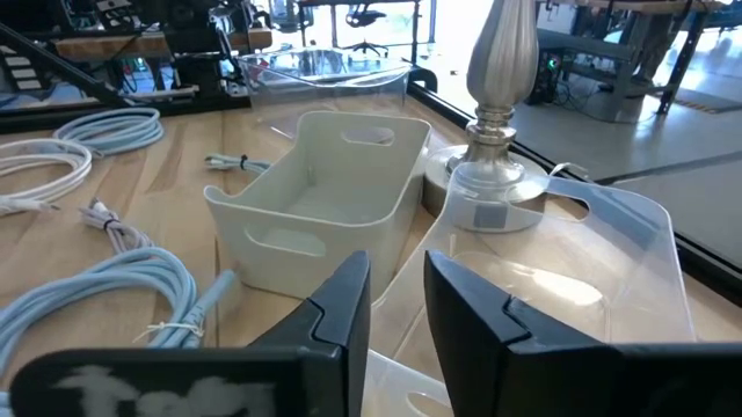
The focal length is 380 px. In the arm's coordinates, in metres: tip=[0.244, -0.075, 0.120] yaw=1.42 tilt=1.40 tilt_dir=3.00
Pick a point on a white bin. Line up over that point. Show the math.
White bin: pixel (328, 206)
Going straight down, the gripper lands: below the image
Gap right in the image ≈ -0.061 m
Gap up in the image ≈ 0.252 m
Image right, in the arm's axes = (cos(yaw), sin(yaw)) = (cos(1.42), sin(1.42)) = (0.150, 0.989)
Image up, in the arm's axes = (-sin(yaw), cos(yaw)) = (-0.989, 0.150)
Move = gap right × image right + gap up × image up = -0.061 × (0.150, 0.989) + 0.252 × (-0.989, 0.150) = (-0.258, -0.023) m
Target = tip + move = (0.244, -0.075) + (-0.258, -0.023) = (-0.014, -0.098) m
Length of the move = √((-0.258)² + (-0.023)²) = 0.259 m
Lined up to begin with (within 0.02 m)? 0.259 ≥ 0.02, so no
